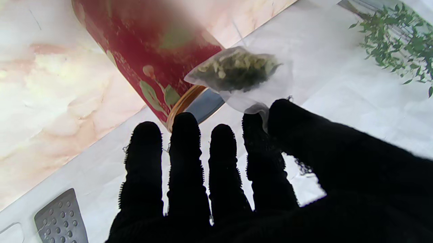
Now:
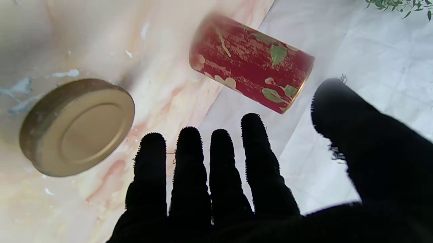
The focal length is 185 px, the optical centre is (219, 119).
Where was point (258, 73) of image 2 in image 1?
[137, 54]
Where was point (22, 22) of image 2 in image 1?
out of view
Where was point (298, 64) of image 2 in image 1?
[197, 60]
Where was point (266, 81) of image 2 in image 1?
[145, 69]
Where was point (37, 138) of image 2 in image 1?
out of view
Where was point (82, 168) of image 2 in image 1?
out of view
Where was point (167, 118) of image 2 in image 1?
[38, 88]
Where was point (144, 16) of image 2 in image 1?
out of view
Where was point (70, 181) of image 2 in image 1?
out of view
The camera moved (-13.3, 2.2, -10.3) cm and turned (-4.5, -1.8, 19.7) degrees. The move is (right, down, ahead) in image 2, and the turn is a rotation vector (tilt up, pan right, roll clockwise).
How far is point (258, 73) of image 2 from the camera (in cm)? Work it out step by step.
Match in image 1: (137, 54)
Lens distortion: small
With the camera's turn undone = (137, 54) rotated by (4.5, 1.8, -19.7) degrees = (122, 70)
Shift in x = 122 - 258 = -136 px
Pixels from centre = 122 - 219 = -97 px
Depth = (focal length * move right - pixels from centre * move ahead) / shift = (185 * (-13.3) - (-97) * (-10.3)) / (-136) = (-2460.5 - 999.1) / (-136) = -3459.6 / (-136) = 25.4 cm
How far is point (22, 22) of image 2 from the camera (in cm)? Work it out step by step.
Match in image 1: out of view, so can't triangulate
Estimated depth ≈ 10.3 cm
